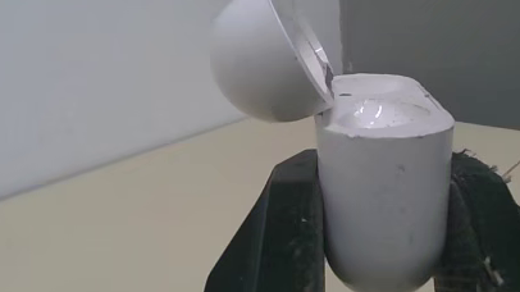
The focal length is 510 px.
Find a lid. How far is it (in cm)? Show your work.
Position in the image: (269, 59)
Edge pixels: (231, 2), (301, 118)
Apparent span = sqrt((301 - 231)**2 + (118 - 2)**2) = 135 px
Actual span ~ 2.0 cm
Depth = focal length * actual span / apparent span = 510 * 2.0 / 135 = 7.6 cm
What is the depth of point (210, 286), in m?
0.06
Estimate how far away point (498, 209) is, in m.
0.07
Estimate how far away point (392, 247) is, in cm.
7.3
